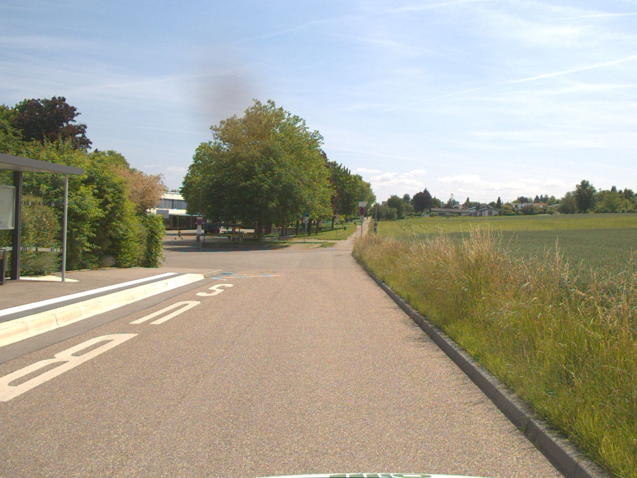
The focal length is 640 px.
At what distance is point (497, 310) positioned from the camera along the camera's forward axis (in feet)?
25.1

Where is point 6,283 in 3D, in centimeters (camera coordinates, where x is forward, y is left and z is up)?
(1486, 704, -95)

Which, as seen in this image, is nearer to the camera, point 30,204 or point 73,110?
point 30,204

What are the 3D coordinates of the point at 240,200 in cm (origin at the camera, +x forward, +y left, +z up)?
(6611, 793, 377)

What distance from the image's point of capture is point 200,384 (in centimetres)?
661

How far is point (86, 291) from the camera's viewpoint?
46.5 feet

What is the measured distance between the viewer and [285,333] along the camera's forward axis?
32.8 ft

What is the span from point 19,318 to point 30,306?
1.44 m

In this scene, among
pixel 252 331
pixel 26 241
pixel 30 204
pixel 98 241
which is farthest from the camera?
pixel 98 241

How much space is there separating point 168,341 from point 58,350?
4.62 ft

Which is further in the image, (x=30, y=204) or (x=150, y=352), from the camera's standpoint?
(x=30, y=204)

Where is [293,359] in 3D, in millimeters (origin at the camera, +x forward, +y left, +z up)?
(7939, 310, -1419)

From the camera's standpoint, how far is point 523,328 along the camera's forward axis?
709 cm

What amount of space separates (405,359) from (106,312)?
6686 millimetres

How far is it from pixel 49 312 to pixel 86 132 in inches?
2185

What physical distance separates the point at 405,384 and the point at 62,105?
6171cm

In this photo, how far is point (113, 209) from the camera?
21860 millimetres

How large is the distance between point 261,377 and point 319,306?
22.3ft

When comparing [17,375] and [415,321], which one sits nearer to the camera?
[17,375]

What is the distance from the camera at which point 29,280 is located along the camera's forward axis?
15.7 meters

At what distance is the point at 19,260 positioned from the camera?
51.4ft

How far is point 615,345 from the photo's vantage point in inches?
204

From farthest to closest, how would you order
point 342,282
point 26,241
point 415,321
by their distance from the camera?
point 342,282 > point 26,241 > point 415,321
